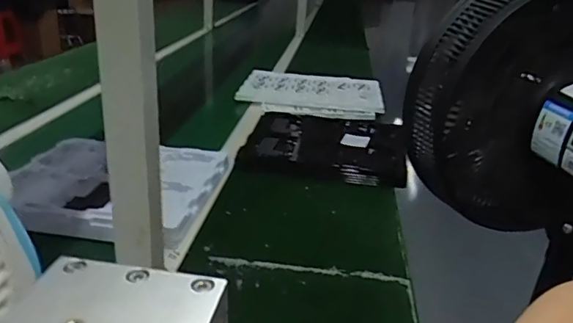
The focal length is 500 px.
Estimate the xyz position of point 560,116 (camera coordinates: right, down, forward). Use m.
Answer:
(0.296, -0.049, 0.536)

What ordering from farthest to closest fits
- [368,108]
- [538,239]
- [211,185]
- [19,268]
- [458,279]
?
[368,108] → [211,185] → [458,279] → [538,239] → [19,268]

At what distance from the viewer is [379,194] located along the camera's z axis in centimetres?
86.7

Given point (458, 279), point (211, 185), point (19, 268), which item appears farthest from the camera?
point (211, 185)

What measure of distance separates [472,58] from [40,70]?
3.591 feet

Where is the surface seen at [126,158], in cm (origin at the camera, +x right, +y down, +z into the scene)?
(-15.7, -0.3, 48.5)

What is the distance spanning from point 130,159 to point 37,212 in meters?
0.273

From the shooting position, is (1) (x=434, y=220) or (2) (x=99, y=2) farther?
(1) (x=434, y=220)

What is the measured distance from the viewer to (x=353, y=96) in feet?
4.367

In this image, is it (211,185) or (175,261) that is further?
(211,185)

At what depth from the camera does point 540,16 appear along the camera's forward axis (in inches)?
23.37

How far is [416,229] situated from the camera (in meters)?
0.677

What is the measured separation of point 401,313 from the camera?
1.873 ft

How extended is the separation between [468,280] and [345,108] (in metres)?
0.657

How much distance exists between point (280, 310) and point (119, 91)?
11.80 inches

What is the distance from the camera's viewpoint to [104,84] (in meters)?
0.459

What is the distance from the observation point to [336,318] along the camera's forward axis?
0.564 metres

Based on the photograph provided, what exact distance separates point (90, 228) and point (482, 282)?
1.738 ft

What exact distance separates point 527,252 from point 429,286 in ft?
0.447

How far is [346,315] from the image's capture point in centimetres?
56.5

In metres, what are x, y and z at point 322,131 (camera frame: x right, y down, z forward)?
(0.079, -0.066, 1.076)

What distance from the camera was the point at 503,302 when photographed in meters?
0.665

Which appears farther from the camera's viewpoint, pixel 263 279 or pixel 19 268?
pixel 263 279
